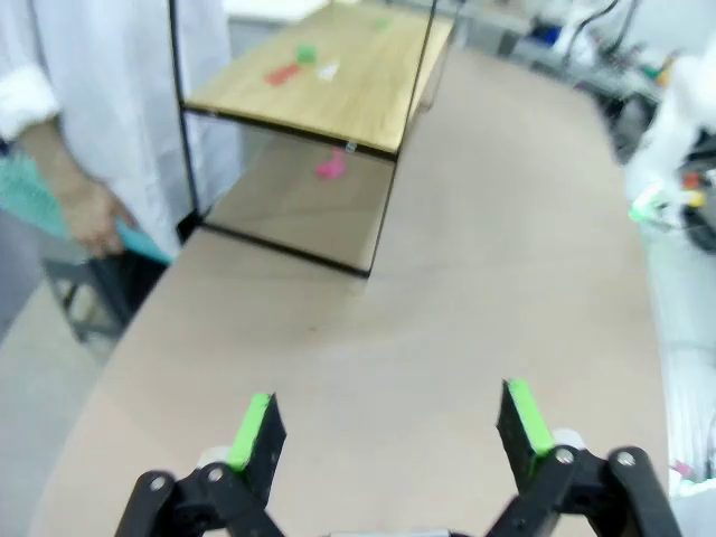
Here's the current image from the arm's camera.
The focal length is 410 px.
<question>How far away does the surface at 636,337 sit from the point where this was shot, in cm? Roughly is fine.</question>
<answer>About 43 cm</answer>
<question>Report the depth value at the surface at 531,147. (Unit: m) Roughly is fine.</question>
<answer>About 0.65 m</answer>
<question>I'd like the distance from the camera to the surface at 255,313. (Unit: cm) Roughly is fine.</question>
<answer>About 38 cm</answer>
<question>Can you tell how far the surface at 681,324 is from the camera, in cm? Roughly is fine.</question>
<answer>About 65 cm</answer>
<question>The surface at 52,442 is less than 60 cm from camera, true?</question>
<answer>Nope</answer>
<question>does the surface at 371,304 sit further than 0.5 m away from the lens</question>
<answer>Nope</answer>
